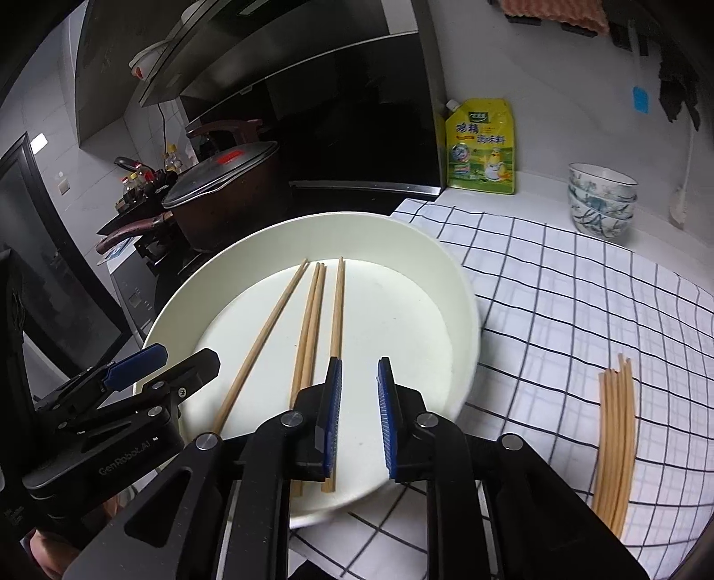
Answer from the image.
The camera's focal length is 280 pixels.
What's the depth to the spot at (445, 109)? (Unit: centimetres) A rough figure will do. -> 38 centimetres
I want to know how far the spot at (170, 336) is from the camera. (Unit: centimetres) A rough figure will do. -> 24 centimetres
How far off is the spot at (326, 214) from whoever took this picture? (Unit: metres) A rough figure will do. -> 0.29 metres
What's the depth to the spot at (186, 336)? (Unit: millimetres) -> 259 millimetres
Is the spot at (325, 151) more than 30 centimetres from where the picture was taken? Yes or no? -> Yes
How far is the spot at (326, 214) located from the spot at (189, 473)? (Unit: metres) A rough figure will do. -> 0.27 metres
